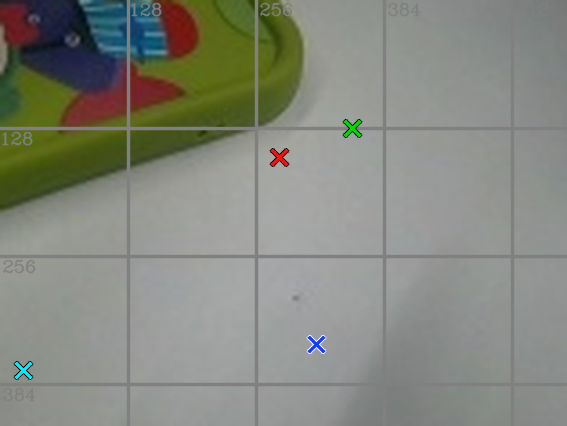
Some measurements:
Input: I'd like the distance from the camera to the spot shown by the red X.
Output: approx. 174 millimetres
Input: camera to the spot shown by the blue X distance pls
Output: approx. 151 millimetres
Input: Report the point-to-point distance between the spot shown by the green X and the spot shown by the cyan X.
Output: approx. 90 millimetres
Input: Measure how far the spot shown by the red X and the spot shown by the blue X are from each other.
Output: approx. 44 millimetres
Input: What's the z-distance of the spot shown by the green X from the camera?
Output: approx. 182 millimetres
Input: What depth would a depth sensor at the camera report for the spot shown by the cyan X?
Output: approx. 138 millimetres
